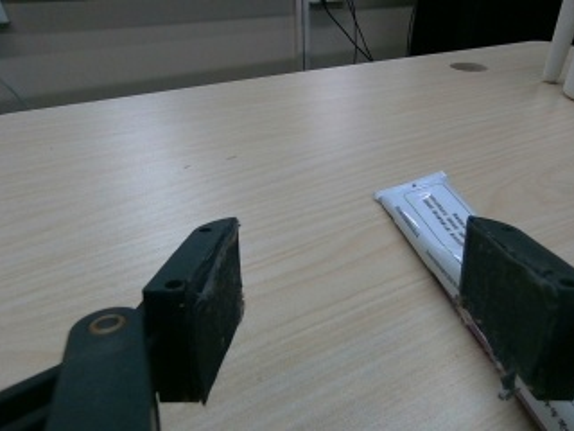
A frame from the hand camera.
1. If you stretched a string from the tube at (434, 216) straight to the spot at (119, 176), how long would it be? Round it.
roughly 21 cm
2. I'd like the distance from the camera to the tube at (434, 216). Round it.
roughly 19 cm
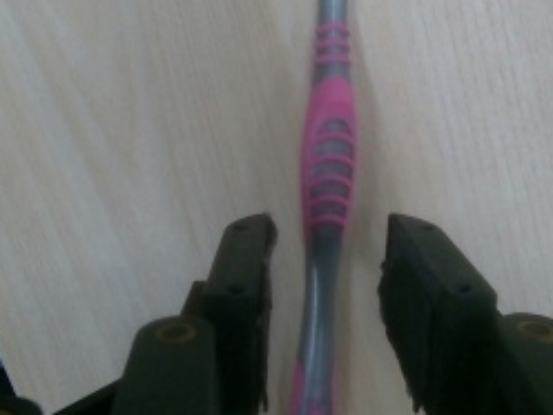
3. If you stretched a string from the spot at (462, 335) straight to the handle at (331, 163), how long would it be? Round it.
roughly 6 cm
4. I'd like the distance from the camera to the handle at (331, 163). Round it.
roughly 12 cm
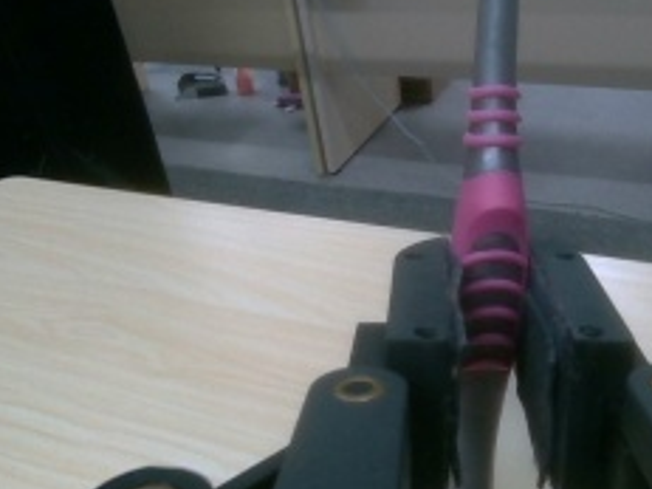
5. If you stretched a string from the spot at (173, 261) straight to the toothbrush at (495, 261), how long would it be? Round it.
roughly 43 cm
6. I'd like the distance from the camera to the spot at (66, 91). Round it.
roughly 152 cm
